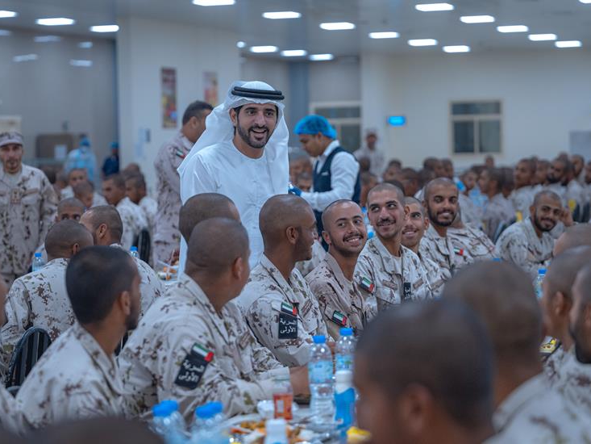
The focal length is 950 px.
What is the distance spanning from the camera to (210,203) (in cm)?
435

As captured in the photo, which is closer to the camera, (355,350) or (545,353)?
(355,350)

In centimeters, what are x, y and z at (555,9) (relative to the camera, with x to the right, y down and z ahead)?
(427, -350, 1568)

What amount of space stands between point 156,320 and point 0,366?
4.63 ft

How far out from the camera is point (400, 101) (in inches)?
987

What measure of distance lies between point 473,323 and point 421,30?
56.4 ft

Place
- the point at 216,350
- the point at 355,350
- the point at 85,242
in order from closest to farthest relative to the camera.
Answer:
the point at 355,350
the point at 216,350
the point at 85,242

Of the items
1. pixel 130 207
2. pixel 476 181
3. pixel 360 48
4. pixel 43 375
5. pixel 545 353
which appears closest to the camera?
pixel 43 375

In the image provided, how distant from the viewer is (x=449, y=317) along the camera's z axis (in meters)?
1.90

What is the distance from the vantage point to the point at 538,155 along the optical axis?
23993mm

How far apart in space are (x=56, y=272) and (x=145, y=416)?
1819mm

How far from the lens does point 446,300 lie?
2.01 m

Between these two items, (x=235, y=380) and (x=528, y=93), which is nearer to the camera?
(x=235, y=380)

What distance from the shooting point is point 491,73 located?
2424 centimetres

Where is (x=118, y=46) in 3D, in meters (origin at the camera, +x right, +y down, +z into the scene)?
(-2.97, -2.95, 15.81)

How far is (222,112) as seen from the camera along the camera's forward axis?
550 cm

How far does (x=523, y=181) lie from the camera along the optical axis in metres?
13.2

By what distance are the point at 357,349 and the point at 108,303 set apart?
4.34 feet

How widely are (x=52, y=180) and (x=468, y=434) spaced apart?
983 centimetres

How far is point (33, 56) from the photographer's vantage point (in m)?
18.6

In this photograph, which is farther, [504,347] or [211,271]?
[211,271]

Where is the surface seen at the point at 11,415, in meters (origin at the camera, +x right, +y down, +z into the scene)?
(-0.86, 0.59, 2.85)

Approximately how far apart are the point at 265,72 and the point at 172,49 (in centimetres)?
781
